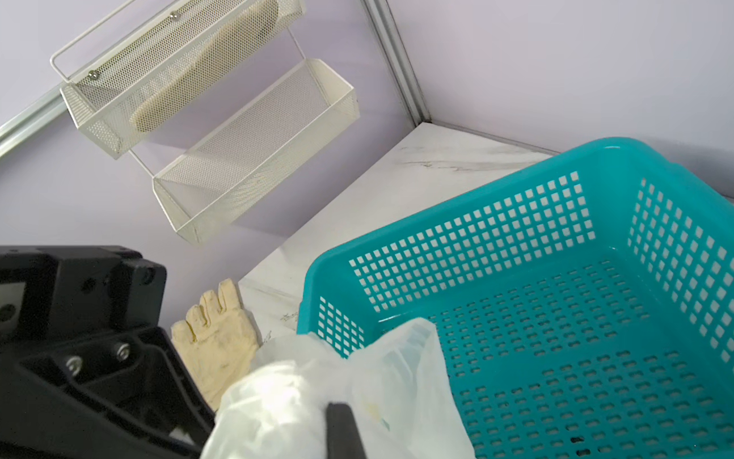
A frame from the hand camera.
<question>Need to know if pixel (65, 368) is further from the camera than pixel (728, 129).</question>
<answer>No.</answer>
<question>What's farther from the viewpoint: pixel (137, 414) or pixel (720, 155)?</question>
<answer>Pixel (720, 155).</answer>
<question>I want to know how far pixel (487, 364) is from the camera. (Unit: cm)</question>
<answer>40.3 centimetres.</answer>
<question>Estimate how far from the lens pixel (387, 273) is. (Unit: cm)</question>
<answer>46.2 centimetres.</answer>
<question>Is the separation between pixel (553, 294) and the camera under 17 centimetres?</question>
<answer>No.</answer>
<question>Judging from the image, how far is pixel (65, 368) from pixel (387, 273), in cm?</question>
<answer>36.4 centimetres.</answer>
